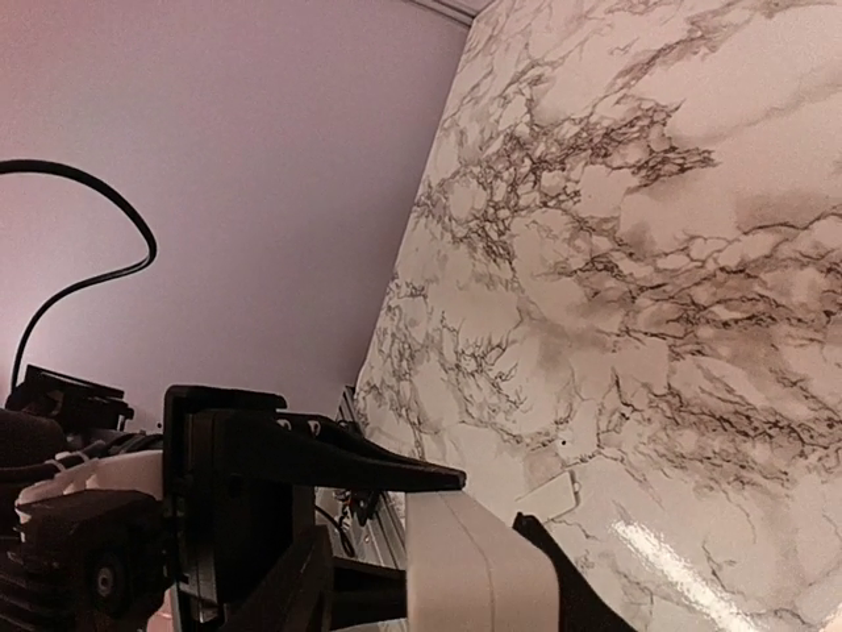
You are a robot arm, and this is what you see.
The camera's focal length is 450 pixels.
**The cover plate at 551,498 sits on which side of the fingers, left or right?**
right

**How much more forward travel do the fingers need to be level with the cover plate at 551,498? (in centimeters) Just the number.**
12.0

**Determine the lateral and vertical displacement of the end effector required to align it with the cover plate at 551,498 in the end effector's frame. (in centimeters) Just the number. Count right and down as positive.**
8.7, 13.3

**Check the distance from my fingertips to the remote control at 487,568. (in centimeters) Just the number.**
3.3

